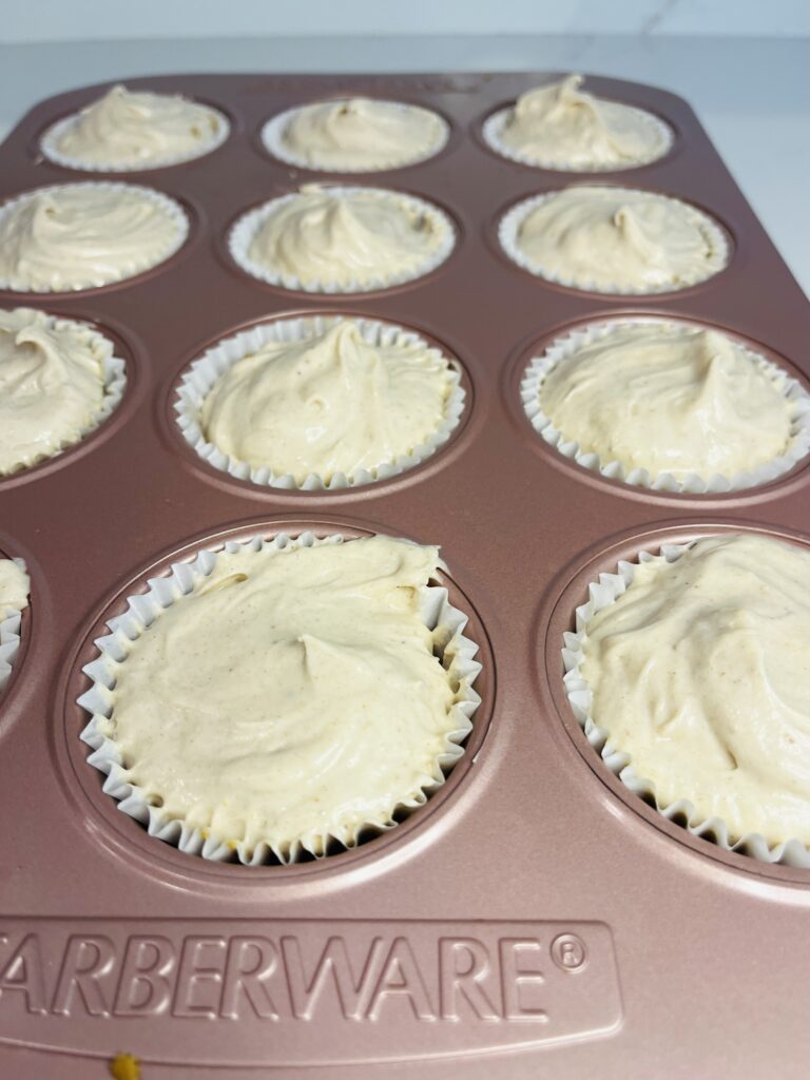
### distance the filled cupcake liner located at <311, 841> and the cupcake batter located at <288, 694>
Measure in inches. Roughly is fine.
1 inch.

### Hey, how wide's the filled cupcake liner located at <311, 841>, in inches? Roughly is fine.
3 inches.

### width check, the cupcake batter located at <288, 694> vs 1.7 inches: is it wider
Yes.

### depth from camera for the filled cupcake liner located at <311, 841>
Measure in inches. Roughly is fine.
8 inches.

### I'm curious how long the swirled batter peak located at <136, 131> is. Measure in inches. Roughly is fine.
2 inches.

